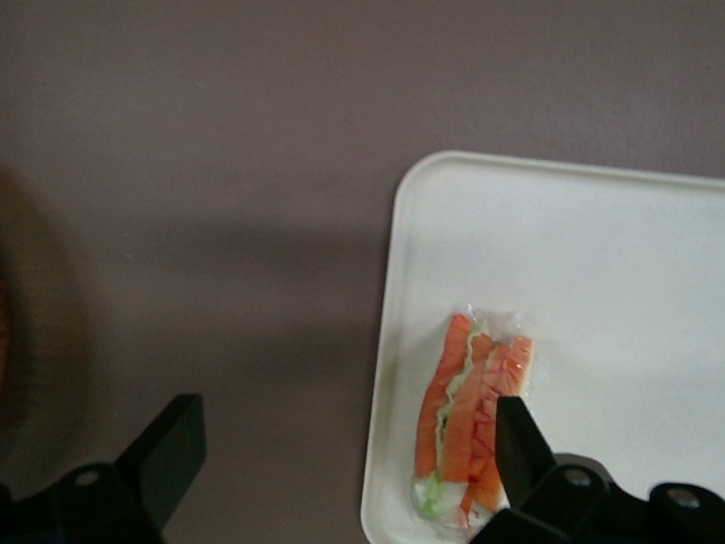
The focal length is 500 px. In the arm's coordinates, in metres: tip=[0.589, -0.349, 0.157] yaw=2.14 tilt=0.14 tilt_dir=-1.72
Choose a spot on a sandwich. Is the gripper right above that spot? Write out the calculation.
Sandwich: pixel (471, 423)
Going straight down, the gripper lands at: (396, 309)
Error right in the picture ≈ 0.043 m
Error up in the picture ≈ -0.046 m
Picture right, in the arm's axes = (cos(yaw), sin(yaw)) = (cos(2.14), sin(2.14)) = (-0.539, 0.842)
Picture up, in the arm's axes = (-sin(yaw), cos(yaw)) = (-0.842, -0.539)
Move = error right × picture right + error up × picture up = 0.043 × (-0.539, 0.842) + (-0.046) × (-0.842, -0.539) = (0.016, 0.061) m
Target = tip + move = (0.589, -0.349) + (0.016, 0.061) = (0.605, -0.288) m
Length of the move = √(0.016² + 0.061²) = 0.063 m
Lined up (within 0.02 m)? 0.063 ≥ 0.02, so no
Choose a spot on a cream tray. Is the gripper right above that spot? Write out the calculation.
Cream tray: pixel (642, 288)
Going straight down, the gripper lands at: (396, 309)
Error right in the picture ≈ 0.149 m
Error up in the picture ≈ 0.014 m
Picture right, in the arm's axes = (cos(yaw), sin(yaw)) = (cos(2.14), sin(2.14)) = (-0.539, 0.842)
Picture up, in the arm's axes = (-sin(yaw), cos(yaw)) = (-0.842, -0.539)
Move = error right × picture right + error up × picture up = 0.149 × (-0.539, 0.842) + 0.014 × (-0.842, -0.539) = (-0.092, 0.118) m
Target = tip + move = (0.589, -0.349) + (-0.092, 0.118) = (0.497, -0.231) m
Length of the move = √((-0.092)² + 0.118²) = 0.150 m
Lined up (within 0.02 m)? 0.150 ≥ 0.02, so no
